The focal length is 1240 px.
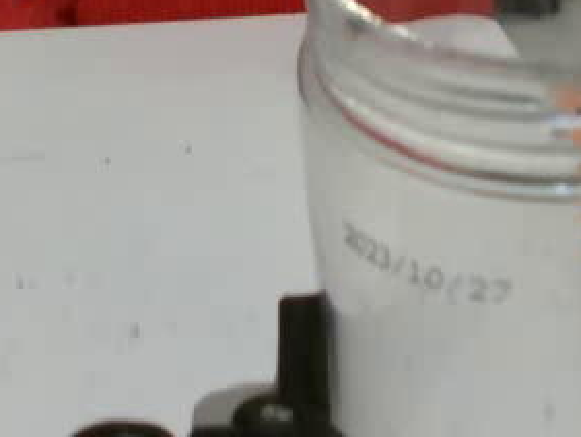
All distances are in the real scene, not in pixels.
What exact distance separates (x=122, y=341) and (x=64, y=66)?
0.891ft

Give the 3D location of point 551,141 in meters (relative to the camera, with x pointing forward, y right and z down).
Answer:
(0.130, 0.027, -0.008)

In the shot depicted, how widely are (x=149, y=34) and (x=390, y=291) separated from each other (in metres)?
0.680

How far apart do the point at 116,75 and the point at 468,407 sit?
2.071 ft

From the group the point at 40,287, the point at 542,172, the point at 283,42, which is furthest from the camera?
the point at 283,42

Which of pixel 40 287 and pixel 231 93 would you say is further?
pixel 231 93

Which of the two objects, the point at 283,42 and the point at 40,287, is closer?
the point at 40,287

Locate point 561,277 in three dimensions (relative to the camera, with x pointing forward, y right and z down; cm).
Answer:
(14.1, 3.0, 0.7)

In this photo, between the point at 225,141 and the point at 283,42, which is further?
the point at 283,42

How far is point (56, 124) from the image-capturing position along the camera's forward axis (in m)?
0.715

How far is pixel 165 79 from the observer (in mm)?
756

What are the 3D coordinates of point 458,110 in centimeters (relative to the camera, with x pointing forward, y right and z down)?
(13.1, 1.8, -1.1)

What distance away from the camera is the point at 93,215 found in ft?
2.090

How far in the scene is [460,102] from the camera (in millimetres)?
131

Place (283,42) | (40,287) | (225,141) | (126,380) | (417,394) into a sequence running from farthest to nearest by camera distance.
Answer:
(283,42) → (225,141) → (40,287) → (126,380) → (417,394)

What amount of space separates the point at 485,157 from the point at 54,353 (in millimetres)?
438

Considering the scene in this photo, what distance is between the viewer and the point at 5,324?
566 mm

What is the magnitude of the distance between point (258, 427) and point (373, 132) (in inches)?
1.37

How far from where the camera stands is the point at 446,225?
0.459ft

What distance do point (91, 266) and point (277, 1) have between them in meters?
0.348

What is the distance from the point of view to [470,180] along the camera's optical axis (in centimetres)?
13.5

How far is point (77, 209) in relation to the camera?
641mm

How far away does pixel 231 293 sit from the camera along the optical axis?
58.1 cm
